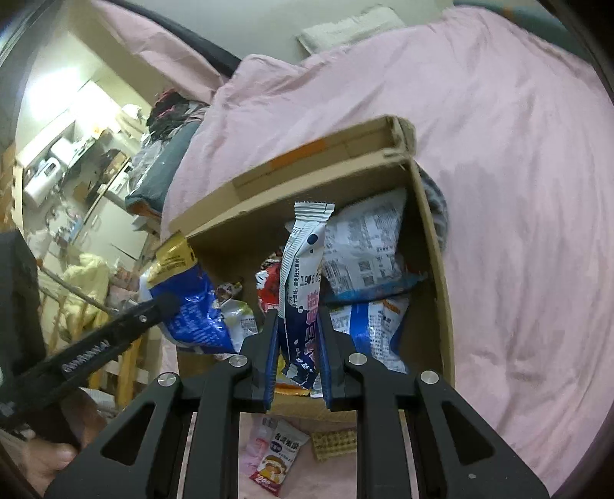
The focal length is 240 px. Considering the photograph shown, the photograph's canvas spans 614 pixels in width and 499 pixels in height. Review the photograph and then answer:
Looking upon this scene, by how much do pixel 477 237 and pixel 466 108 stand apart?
0.273 metres

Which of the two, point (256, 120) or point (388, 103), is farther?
point (256, 120)

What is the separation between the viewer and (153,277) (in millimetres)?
158

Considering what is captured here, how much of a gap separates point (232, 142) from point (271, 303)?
578 millimetres

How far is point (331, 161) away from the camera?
13.03 inches

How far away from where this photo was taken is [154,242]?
2248 millimetres

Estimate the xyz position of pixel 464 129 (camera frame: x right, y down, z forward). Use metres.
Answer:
(0.270, -0.204, 0.271)

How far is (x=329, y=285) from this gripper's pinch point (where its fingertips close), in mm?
103

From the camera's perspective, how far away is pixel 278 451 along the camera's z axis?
19.8cm

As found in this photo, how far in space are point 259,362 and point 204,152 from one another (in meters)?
0.634

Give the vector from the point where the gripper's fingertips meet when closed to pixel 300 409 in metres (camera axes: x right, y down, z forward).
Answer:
(0.001, 0.092, 0.038)

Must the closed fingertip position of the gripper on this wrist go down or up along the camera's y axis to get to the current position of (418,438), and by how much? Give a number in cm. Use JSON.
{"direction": "down", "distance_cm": 1.9}

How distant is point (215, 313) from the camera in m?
0.184

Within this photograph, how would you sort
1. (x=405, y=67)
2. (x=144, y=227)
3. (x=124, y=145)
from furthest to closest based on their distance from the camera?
1. (x=124, y=145)
2. (x=144, y=227)
3. (x=405, y=67)

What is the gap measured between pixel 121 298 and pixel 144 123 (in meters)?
2.154

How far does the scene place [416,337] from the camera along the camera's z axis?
204 mm

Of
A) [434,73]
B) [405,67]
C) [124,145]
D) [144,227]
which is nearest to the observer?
[434,73]

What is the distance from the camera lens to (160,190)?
1.693ft

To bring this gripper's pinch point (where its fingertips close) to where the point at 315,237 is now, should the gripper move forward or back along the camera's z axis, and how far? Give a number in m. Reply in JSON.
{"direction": "back", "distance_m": 0.028}

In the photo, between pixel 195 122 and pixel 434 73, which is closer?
pixel 434 73

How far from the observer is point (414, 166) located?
14.5 cm

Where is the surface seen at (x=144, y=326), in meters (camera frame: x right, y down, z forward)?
(-0.102, 0.047, 0.128)

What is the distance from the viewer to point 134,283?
1.923 metres

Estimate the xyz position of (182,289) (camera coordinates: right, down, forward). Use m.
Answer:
(-0.091, 0.027, 0.171)

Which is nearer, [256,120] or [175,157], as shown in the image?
[175,157]

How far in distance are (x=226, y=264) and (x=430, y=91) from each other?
0.527 meters

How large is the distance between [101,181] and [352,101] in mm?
2855
